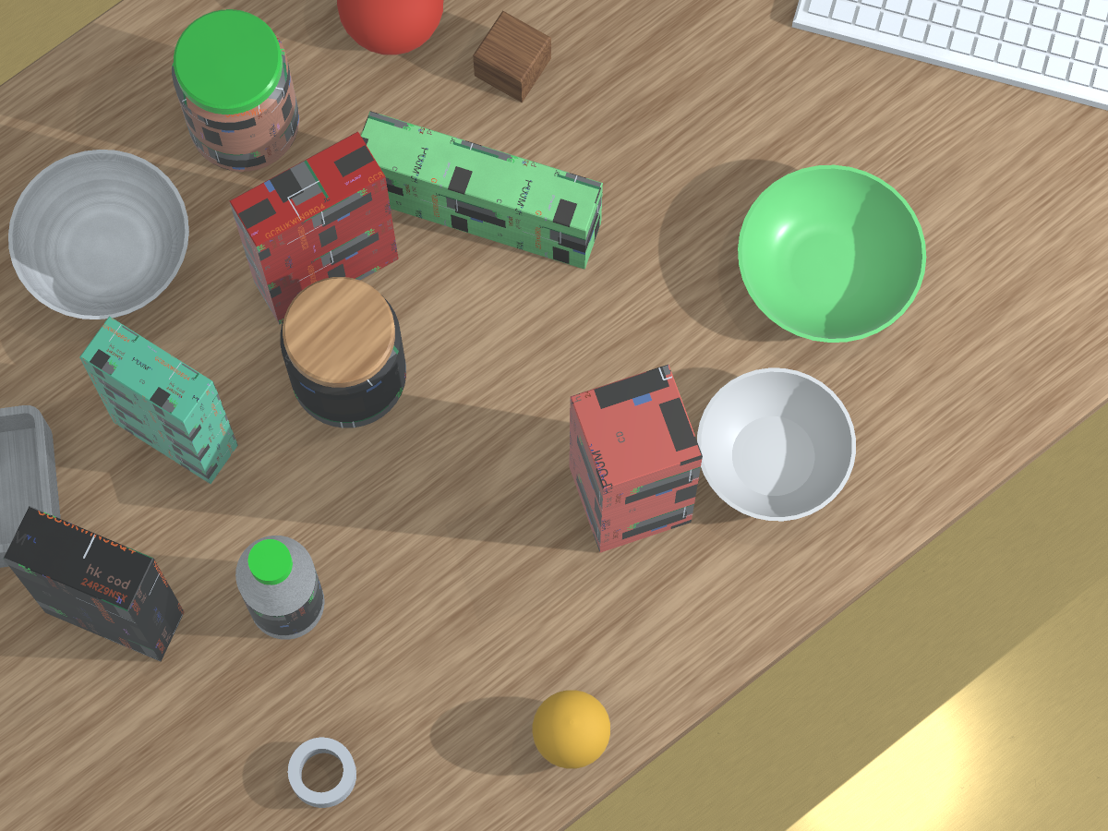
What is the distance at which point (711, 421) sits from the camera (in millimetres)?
2179

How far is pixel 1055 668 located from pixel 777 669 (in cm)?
27.8

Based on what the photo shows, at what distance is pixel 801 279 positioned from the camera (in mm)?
2234

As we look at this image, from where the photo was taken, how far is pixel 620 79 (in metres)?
2.29

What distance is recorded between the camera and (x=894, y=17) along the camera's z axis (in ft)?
7.49

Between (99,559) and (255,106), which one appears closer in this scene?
(99,559)

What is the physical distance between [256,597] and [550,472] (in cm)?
26.1

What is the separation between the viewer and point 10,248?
7.231ft

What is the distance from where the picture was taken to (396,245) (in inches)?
88.46

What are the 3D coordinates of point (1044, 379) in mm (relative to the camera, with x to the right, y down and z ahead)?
(372, -27, 2215)

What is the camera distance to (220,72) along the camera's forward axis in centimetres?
215.1

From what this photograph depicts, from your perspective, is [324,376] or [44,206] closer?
[324,376]

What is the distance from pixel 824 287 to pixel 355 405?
14.72 inches

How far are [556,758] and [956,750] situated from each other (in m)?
0.91

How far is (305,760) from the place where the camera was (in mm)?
2127

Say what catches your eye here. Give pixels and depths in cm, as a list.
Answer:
- box [486, 190]: 216.7 cm

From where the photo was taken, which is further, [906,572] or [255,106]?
[906,572]

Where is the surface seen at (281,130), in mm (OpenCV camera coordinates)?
(-207, -216, 2220)
